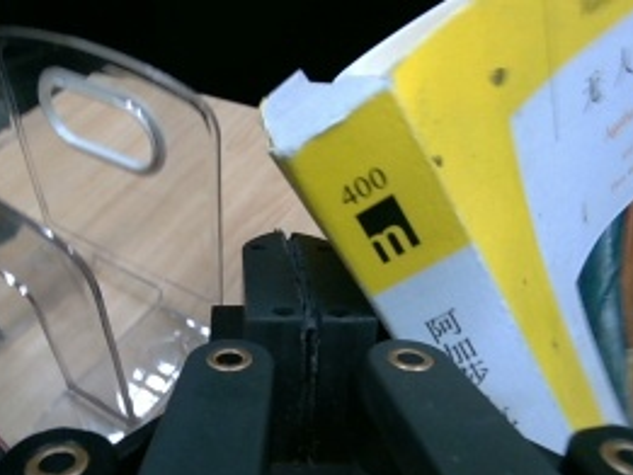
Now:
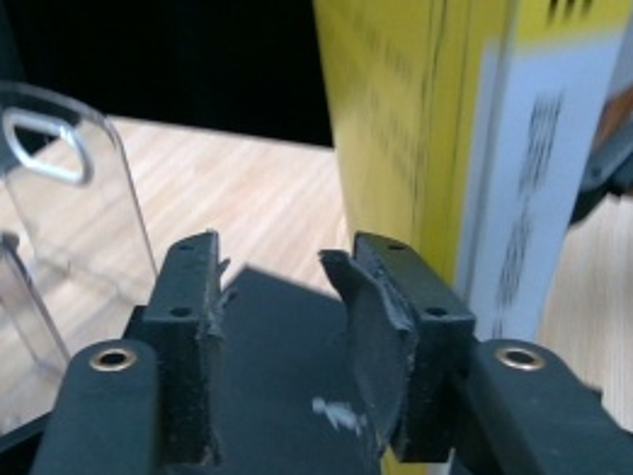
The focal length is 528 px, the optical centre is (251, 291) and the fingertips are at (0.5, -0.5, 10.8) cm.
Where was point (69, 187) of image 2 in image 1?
[120, 172]
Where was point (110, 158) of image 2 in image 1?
[193, 146]
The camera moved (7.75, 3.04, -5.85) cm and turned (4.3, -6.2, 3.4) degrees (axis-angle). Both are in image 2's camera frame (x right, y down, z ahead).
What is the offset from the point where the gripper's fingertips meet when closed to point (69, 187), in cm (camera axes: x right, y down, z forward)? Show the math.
Match in image 1: (120, 172)
Lens distortion: small
Corrected for the turn = (120, 172) rotated by (-4.3, 6.2, -3.4) degrees = (175, 221)
Shift in x = 175 - 69 = 106 px
Pixels from centre = 175 - 251 = -76 px
Depth = (focal length · move right - pixels from centre · move ahead) / shift = (528 · 7.75 - (-76) · (-5.85)) / 106 = (4092 - 444.6) / 106 = 3647.4 / 106 = 34.4 cm
Right of the camera = (x - centre x) · depth / focal length = (69 - 251) · 34.4 / 528 = -11.9 cm
Down from the camera = (y - centre y) · depth / focal length = (187 - 291) · 34.4 / 528 = -6.8 cm
Offset = (right, down, depth) - fingertips = (-11.9, -6.8, 34.4) - (0.5, -0.5, 10.8) = (-12.4, -6.3, 23.6) cm
Between the fingers? no
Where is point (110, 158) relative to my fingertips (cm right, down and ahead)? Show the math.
Match in image 1: (193, 146)
Lens distortion: small
Corrected for the turn = (193, 146) rotated by (-4.3, 6.2, -3.4) degrees = (244, 191)
Shift in x = 244 - 110 = 134 px
Pixels from centre = 244 - 251 = -7 px
Depth = (focal length · move right - pixels from centre · move ahead) / shift = (528 · 7.75 - (-7) · (-5.85)) / 134 = (4092 - 40.95) / 134 = 4051.05 / 134 = 30.2 cm
Right of the camera = (x - centre x) · depth / focal length = (110 - 251) · 30.2 / 528 = -8.1 cm
Down from the camera = (y - centre y) · depth / focal length = (158 - 291) · 30.2 / 528 = -7.6 cm
Offset = (right, down, depth) - fingertips = (-8.1, -7.6, 30.2) - (0.5, -0.5, 10.8) = (-8.6, -7.1, 19.4) cm
Between the fingers? no
